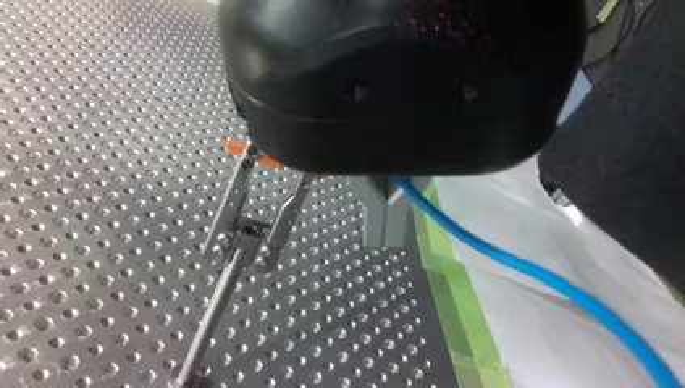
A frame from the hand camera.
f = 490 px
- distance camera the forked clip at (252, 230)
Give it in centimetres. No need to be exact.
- 21 centimetres
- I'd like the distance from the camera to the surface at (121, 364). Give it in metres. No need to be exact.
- 0.27 metres
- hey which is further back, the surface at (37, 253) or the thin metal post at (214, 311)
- The surface at (37, 253)
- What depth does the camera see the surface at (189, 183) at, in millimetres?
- 411 millimetres
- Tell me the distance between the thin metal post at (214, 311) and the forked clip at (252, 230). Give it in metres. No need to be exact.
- 0.05 metres
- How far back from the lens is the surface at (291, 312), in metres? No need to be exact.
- 0.35 metres
